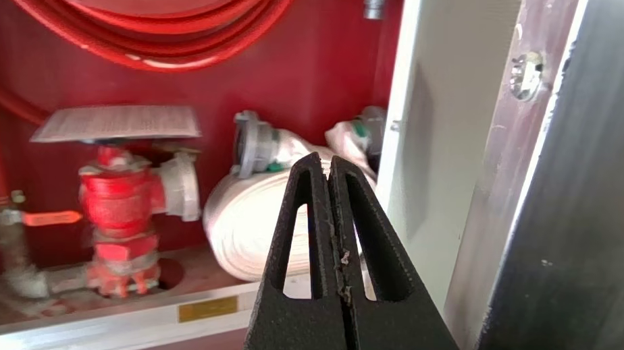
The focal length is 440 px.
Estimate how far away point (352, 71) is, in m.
0.768
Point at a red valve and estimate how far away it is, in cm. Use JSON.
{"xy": [119, 203], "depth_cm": 60.9}
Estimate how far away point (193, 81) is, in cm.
68.7
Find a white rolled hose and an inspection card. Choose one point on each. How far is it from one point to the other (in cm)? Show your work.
White rolled hose: pixel (244, 220), depth ≈ 68.2 cm
Inspection card: pixel (117, 123), depth ≈ 57.0 cm
Offset in the image plane ≈ 20.7 cm
Depth offset = 68.2 - 57.0 = 11.2 cm
Total distance = sqrt(offset in the image plane^2 + depth offset^2) = sqrt(20.7^2 + 11.2^2) = 23.5 cm
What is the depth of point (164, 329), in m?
0.675
